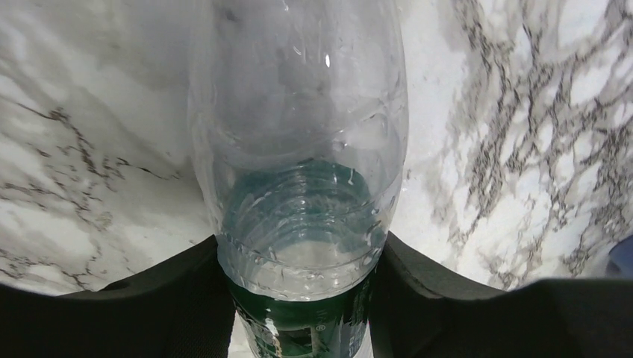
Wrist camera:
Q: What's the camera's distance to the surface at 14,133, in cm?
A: 11cm
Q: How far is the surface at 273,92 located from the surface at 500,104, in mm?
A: 110mm
